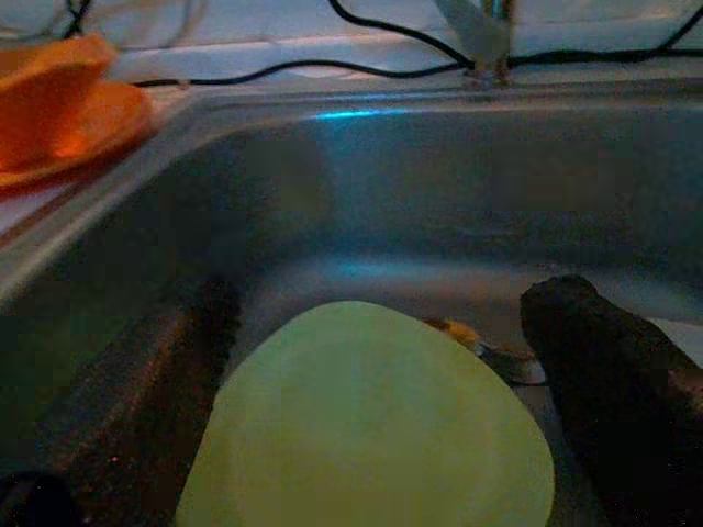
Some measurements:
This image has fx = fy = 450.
Question: distance camera the pale green plate at (374, 429)
[inches] Answer in JSON.
Answer: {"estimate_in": 11.6}

Question: Judging by depth only, is the surface at (346, 350) nearer to the viewer than the surface at (133, 376)? Answer in JSON.
Answer: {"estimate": false}

Question: For this image, determine the depth of the surface at (205, 163). [inches] Answer in JSON.
Answer: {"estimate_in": 13.2}

Question: what is distance between the surface at (387, 369) and the pale green plate at (374, 429)
[inches] Answer in JSON.
Answer: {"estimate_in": 2.1}

Question: How far is the surface at (326, 303) to the surface at (597, 334), in inches? Answer in JSON.
Answer: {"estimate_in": 13.3}

Question: Which is closest to the camera between the surface at (597, 334) and the surface at (387, 369)? Answer in JSON.
Answer: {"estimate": "surface at (597, 334)"}

Question: Depth reading at the surface at (277, 421), in inches? Answer in JSON.
Answer: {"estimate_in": 12.1}

Question: Tell me the distance between the camera and the surface at (326, 303). [inches] Answer in JSON.
Answer: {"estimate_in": 16.0}

